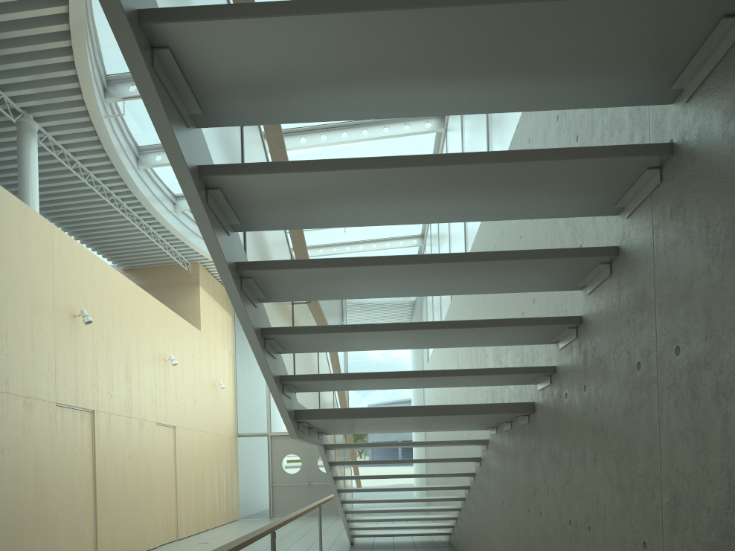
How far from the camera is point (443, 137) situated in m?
10.2

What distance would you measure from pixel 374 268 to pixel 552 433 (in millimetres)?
1552

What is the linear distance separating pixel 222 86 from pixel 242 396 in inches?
567

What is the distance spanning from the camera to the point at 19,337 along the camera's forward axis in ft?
21.7

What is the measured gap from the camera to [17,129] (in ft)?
25.6

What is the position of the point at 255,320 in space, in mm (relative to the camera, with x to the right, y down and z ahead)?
(-512, 203, 2953)

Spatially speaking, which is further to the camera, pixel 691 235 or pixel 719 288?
pixel 691 235

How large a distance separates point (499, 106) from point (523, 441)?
2.62 m

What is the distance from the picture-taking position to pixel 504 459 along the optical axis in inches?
191

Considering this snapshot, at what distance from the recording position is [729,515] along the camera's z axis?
162 cm

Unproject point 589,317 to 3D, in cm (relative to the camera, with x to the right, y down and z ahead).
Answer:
(100, 19, 292)

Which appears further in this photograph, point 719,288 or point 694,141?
point 694,141

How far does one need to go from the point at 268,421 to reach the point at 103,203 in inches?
277

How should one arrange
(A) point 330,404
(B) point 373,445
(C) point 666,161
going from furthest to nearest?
(A) point 330,404 → (B) point 373,445 → (C) point 666,161

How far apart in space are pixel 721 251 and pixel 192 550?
9017 mm

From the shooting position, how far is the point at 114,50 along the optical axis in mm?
7917

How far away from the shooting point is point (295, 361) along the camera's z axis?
4310 millimetres

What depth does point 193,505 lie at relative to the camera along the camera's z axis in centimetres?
1143

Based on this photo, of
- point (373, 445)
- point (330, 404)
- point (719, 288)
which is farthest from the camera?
point (330, 404)

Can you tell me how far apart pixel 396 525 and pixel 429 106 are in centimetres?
777

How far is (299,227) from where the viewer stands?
267 cm

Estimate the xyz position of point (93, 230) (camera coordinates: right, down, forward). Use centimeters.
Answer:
(-469, -73, 1147)
